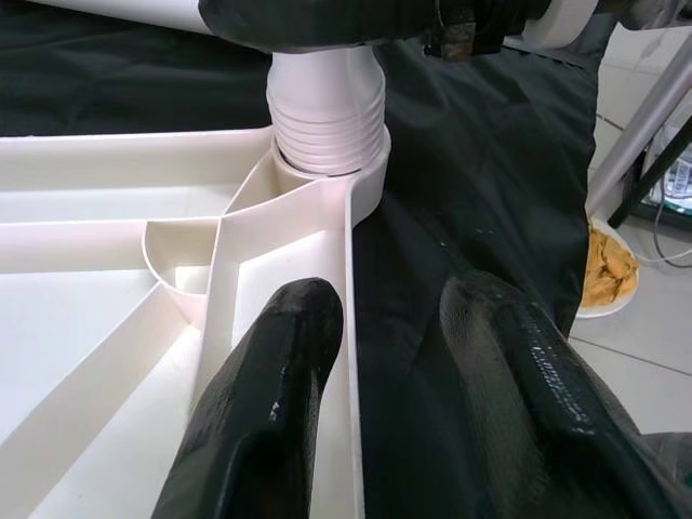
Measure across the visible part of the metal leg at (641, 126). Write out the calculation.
Real size ≈ 4.2 cm
Endpoints: (631, 119), (653, 134)
Size in the image = √((653 − 631)² + (134 − 119)²) = 27 px
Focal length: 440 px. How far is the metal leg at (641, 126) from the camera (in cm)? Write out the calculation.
Distance from the camera = focal length × real size ÷ size in the image = 440 × 4.2 ÷ 27 = 68.4 cm
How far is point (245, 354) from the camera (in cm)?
6.9
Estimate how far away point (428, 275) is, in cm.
21.4
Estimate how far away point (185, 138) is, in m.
0.21
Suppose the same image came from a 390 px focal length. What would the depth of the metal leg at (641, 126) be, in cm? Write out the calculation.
Distance from the camera = focal length × real size ÷ size in the image = 390 × 4.2 ÷ 27 = 60.7 cm
